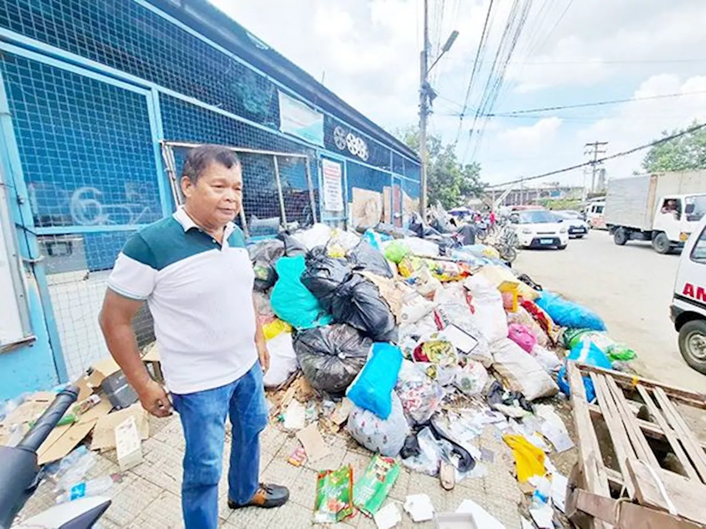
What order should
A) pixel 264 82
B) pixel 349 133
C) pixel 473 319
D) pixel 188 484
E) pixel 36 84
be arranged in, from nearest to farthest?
pixel 188 484 → pixel 36 84 → pixel 473 319 → pixel 264 82 → pixel 349 133

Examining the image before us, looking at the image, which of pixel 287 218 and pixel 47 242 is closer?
pixel 47 242

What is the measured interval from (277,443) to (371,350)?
32.8 inches

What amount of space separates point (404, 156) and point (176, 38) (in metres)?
9.48

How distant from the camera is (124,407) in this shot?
2.12 meters

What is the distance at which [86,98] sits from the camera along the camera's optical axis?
2.35 metres

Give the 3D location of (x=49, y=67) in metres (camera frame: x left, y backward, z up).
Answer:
(2.03, -2.13, 1.32)

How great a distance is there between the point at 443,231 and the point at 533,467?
312 inches

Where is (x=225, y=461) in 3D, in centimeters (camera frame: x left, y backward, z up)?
(74, -184, -114)

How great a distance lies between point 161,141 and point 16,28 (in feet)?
3.25

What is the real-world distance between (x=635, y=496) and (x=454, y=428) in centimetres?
118

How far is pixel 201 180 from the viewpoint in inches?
43.3

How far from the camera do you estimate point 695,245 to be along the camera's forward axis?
3.04m

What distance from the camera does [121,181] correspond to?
8.54 feet

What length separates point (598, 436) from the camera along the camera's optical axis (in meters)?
2.21

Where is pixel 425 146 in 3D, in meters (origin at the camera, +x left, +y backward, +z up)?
(-2.24, -9.84, 3.66)

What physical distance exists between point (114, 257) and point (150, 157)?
0.92 m

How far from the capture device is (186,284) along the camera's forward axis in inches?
42.4

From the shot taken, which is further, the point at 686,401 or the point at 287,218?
the point at 287,218

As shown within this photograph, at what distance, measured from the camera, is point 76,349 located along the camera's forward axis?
7.54ft

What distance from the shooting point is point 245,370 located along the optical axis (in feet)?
4.26

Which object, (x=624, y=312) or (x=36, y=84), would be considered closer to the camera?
(x=36, y=84)

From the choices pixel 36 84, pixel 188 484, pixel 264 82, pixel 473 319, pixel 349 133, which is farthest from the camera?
pixel 349 133
